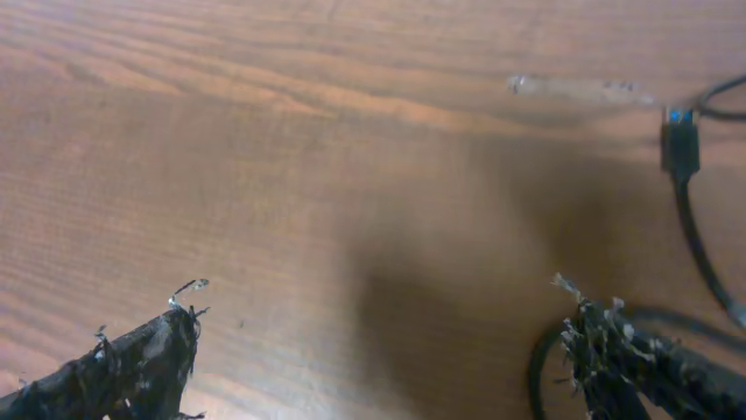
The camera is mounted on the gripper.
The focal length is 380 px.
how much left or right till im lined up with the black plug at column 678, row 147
That's 16.4 centimetres to the right.
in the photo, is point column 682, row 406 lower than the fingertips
Yes.
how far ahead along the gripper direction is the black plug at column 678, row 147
Approximately 12.4 centimetres.
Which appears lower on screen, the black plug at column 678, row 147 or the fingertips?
The fingertips are lower in the photo.
